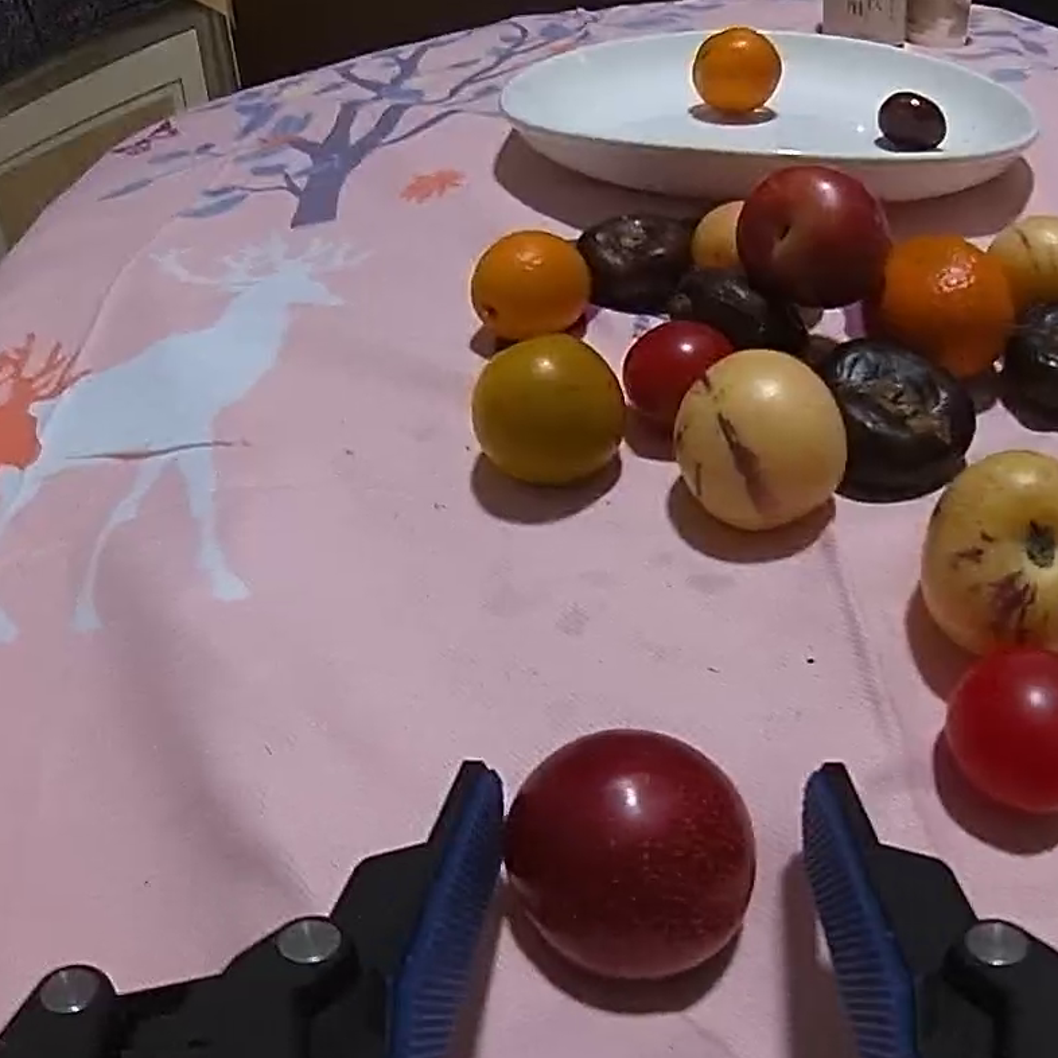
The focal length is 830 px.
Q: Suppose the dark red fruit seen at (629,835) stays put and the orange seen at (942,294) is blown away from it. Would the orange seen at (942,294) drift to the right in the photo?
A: yes
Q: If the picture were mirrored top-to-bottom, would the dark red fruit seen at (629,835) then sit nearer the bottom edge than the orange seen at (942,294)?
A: no
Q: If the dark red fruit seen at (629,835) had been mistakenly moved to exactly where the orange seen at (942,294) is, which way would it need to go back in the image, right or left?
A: left
